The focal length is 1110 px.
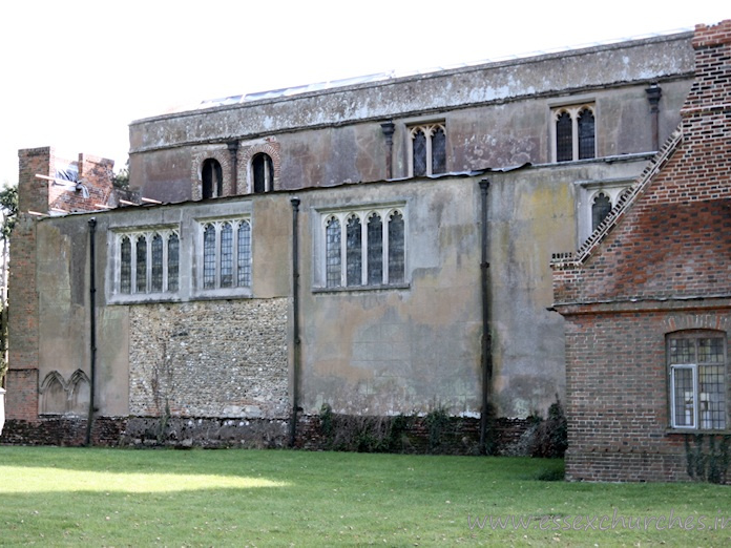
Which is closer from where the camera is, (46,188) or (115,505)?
(115,505)

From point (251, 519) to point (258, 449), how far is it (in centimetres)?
1251

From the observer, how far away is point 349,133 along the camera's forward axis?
1252 inches

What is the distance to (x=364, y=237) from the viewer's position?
86.4 feet

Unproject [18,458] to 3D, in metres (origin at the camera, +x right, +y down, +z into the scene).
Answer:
(-7.48, 3.97, 23.95)

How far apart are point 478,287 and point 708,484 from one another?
884cm

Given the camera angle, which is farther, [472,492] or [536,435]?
[536,435]

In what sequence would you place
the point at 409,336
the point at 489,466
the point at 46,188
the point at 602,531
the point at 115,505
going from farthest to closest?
1. the point at 46,188
2. the point at 409,336
3. the point at 489,466
4. the point at 115,505
5. the point at 602,531

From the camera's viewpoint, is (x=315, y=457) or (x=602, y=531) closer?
(x=602, y=531)

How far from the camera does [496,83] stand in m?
29.7

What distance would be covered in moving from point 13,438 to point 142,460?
8965 millimetres

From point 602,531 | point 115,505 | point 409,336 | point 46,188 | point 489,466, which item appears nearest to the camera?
point 602,531

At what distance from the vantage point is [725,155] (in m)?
17.5

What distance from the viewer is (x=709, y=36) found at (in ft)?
59.0

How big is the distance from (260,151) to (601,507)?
20.9 metres

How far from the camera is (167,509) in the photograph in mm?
14749

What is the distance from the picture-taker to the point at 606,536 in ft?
40.1

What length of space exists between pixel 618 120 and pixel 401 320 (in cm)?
797

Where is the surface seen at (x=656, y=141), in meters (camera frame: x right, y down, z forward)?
(7.17, -3.27, 27.45)

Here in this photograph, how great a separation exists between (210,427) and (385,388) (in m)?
4.89

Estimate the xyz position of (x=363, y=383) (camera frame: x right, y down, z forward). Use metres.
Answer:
(-0.04, 2.54, 25.83)

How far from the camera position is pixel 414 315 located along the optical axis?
2534 centimetres

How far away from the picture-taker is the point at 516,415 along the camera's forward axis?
24.0m
